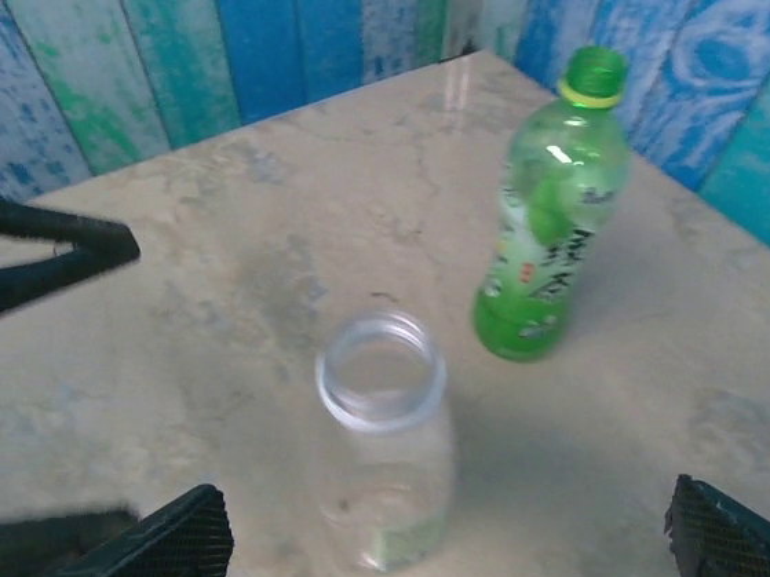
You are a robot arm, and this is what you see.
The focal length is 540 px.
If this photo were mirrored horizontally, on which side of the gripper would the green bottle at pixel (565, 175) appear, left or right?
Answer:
left
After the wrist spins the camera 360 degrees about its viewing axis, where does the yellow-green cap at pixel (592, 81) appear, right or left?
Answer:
right
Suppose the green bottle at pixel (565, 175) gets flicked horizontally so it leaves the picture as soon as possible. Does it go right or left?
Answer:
right
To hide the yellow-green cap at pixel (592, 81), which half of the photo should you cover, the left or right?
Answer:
right
